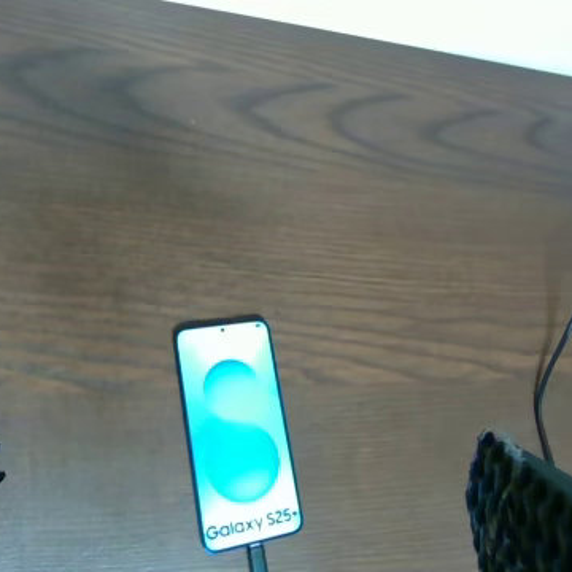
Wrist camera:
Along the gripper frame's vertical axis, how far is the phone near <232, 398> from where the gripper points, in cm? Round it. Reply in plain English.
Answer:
The TCP, moving up or down in the tool frame to center on the phone near <232, 398>, needs to go 17 cm down.
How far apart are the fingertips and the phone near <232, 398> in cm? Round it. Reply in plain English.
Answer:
From the end effector fingertips to the phone near <232, 398> it is 29 cm.
